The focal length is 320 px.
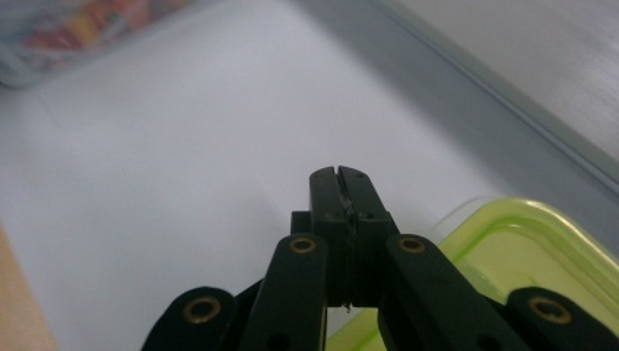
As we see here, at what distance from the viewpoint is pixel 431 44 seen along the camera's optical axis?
0.20 m

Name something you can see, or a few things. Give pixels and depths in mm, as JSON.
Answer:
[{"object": "green container", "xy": [526, 247], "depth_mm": 156}]

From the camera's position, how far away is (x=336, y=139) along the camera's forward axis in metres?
0.18

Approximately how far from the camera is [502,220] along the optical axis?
6.33 inches

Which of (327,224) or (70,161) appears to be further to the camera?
(70,161)

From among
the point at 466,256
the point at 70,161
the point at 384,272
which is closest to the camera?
the point at 384,272

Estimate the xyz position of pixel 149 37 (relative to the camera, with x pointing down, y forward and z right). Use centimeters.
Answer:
(-9.4, 21.6, -10.9)

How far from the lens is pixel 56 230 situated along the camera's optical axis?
0.528 feet

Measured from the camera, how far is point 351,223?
7.9 cm

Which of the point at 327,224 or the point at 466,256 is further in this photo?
the point at 466,256

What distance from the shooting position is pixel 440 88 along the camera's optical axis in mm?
197

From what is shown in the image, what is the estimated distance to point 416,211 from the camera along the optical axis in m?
0.16

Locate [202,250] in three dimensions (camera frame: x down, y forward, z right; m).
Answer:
(0.037, 0.156, -0.053)

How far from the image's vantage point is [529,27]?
199 mm

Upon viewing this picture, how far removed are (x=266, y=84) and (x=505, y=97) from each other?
0.14 meters

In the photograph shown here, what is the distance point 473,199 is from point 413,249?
11.6 cm

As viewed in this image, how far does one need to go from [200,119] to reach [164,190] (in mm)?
48

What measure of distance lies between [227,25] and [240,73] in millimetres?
45
